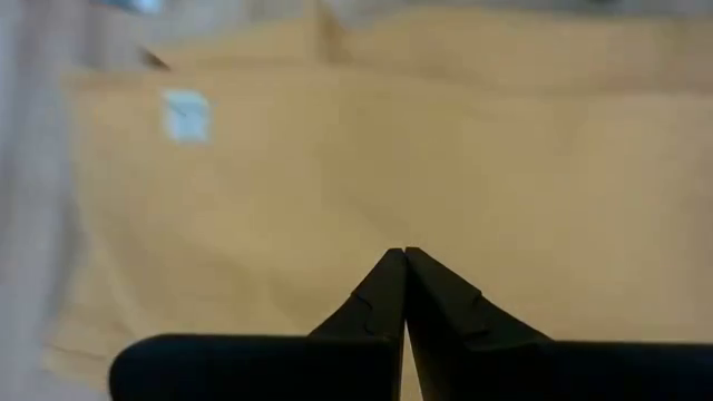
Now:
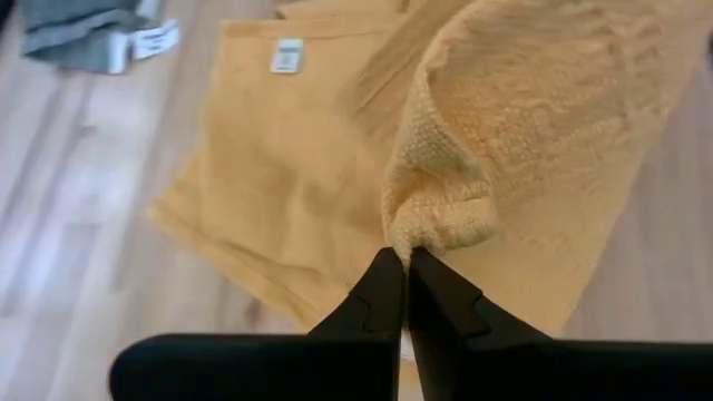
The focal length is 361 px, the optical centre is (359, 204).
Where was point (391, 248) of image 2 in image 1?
on the gripper
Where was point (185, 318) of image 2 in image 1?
hidden
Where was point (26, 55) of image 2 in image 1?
out of view
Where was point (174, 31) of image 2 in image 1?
out of view
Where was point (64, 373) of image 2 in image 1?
out of view
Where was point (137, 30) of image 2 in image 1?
out of view
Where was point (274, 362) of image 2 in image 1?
on the gripper
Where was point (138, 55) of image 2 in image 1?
out of view
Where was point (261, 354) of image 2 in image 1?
on the gripper
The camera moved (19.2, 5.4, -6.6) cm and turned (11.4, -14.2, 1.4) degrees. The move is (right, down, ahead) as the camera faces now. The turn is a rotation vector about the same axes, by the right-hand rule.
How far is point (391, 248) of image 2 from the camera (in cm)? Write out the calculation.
Match in image 1: it moves with the camera, so can't triangulate
Depth: about 10.4 cm
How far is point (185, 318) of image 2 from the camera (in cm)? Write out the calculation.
Match in image 1: hidden, so can't triangulate
Depth: about 26.5 cm
